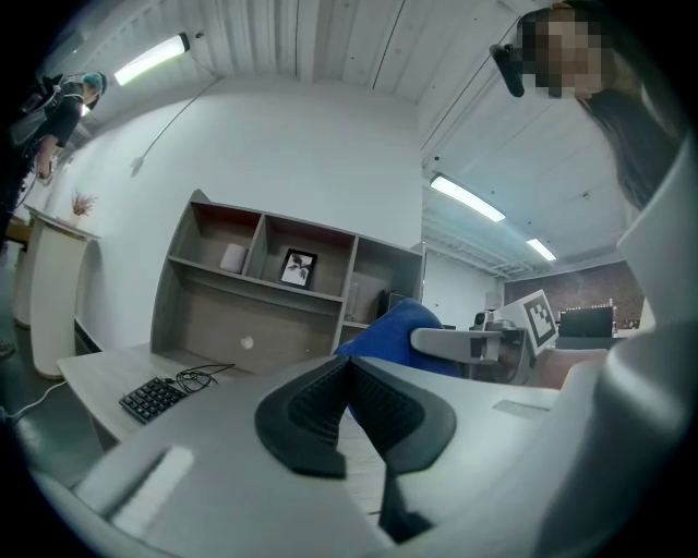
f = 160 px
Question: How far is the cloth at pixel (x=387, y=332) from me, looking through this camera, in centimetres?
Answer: 16.9 cm.

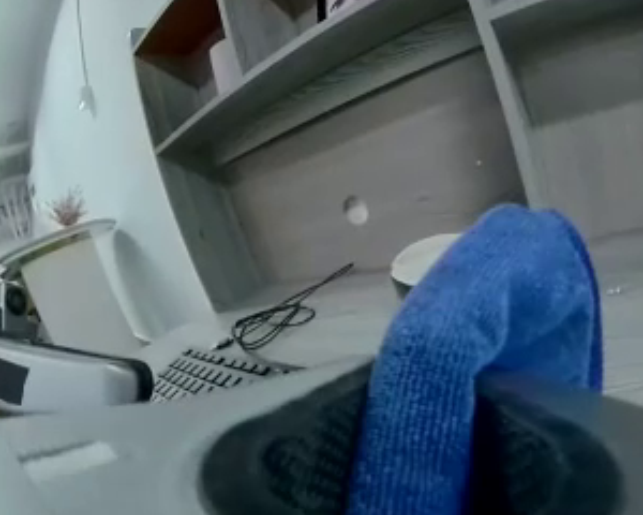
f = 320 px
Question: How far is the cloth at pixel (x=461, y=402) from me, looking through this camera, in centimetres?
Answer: 7.2 cm.

